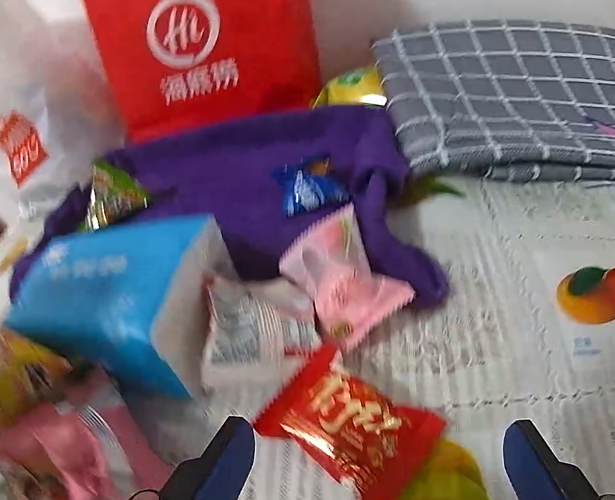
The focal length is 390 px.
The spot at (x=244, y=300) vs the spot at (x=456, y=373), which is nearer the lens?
the spot at (x=456, y=373)

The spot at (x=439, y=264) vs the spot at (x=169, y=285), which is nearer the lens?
the spot at (x=169, y=285)

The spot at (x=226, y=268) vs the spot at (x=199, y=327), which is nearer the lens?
the spot at (x=199, y=327)

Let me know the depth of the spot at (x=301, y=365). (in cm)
~17.8 cm

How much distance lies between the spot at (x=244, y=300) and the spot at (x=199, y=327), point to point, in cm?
~2.8 cm

